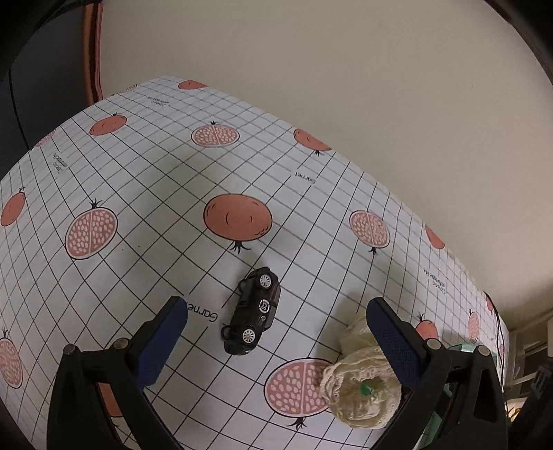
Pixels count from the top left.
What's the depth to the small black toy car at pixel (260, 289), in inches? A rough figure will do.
It's about 6 in away.
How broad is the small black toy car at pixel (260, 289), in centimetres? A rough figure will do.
3 cm, roughly.
